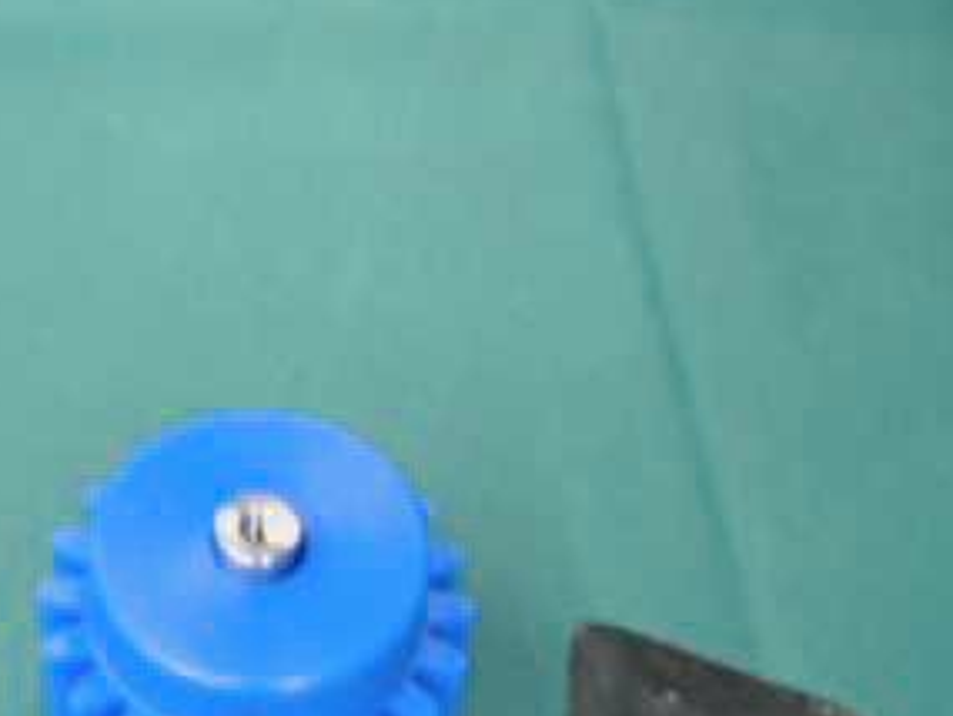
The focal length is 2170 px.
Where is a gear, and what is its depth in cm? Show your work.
Pixel: (255, 617)
Edges: (46, 666), (469, 624)
Apparent size = sqrt((469 - 46)^2 + (666 - 624)^2) = 425 px
True size: about 6.3 cm
Depth = focal length * true size / apparent size = 2170 * 6.3 / 425 = 32.2 cm
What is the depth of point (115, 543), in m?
0.31
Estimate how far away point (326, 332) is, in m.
0.39
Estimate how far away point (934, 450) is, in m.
0.38
